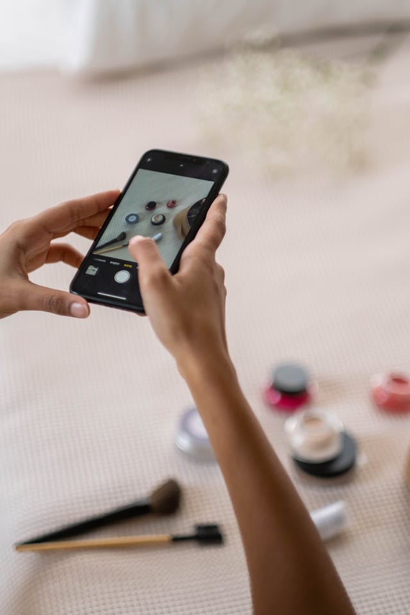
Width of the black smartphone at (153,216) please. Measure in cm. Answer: About 6.5 cm
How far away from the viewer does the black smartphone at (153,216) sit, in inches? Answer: About 33.3 in
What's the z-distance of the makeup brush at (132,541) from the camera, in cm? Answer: About 82.9 cm
